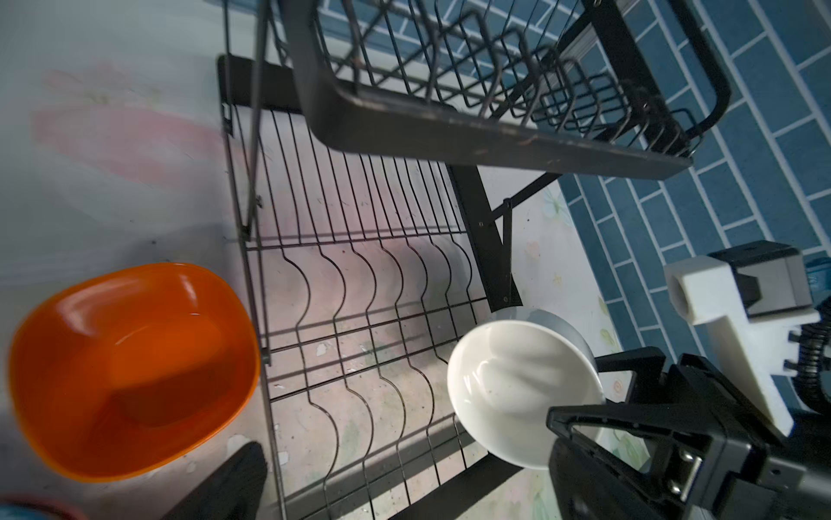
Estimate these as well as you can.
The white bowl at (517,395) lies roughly 18.4 centimeters from the fingertips.
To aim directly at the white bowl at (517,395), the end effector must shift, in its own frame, down.
